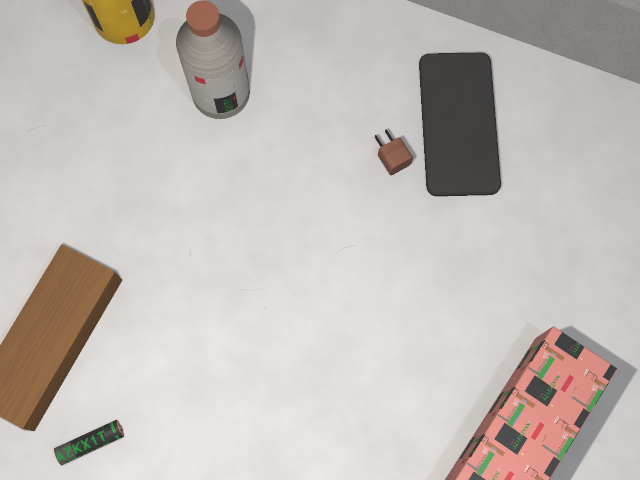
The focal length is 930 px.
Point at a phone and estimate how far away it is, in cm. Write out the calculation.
Pixel: (459, 124)
Opposite edges: (455, 53), (464, 195)
Apparent size = √((464 - 455)² + (195 - 53)²) = 142 px
Real size ≈ 16.0 cm
Distance = focal length × real size / apparent size = 930 × 16.0 / 142 = 104.8 cm
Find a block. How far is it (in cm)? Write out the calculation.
Pixel: (51, 334)
Opposite edges: (16, 320), (77, 355)
Apparent size = √((77 - 16)² + (355 - 320)²) = 70 px
Real size ≈ 6.8 cm
Distance = focal length × real size / apparent size = 930 × 6.8 / 70 = 90.3 cm
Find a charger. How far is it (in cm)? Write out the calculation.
Pixel: (394, 154)
Opposite edges: (379, 158), (403, 143)
Apparent size = √((403 - 379)² + (158 - 143)²) = 28 px
Real size ≈ 2.9 cm
Distance = focal length × real size / apparent size = 930 × 2.9 / 28 = 96.3 cm
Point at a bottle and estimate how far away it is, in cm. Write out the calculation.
Pixel: (213, 61)
Opposite edges: (182, 67), (243, 51)
Apparent size = √((243 - 182)² + (67 - 51)²) = 63 px
Real size ≈ 6.0 cm
Distance = focal length × real size / apparent size = 930 × 6.0 / 63 = 88.6 cm
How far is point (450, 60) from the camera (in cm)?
101.0
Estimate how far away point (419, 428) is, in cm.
91.9
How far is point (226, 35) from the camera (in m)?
0.87
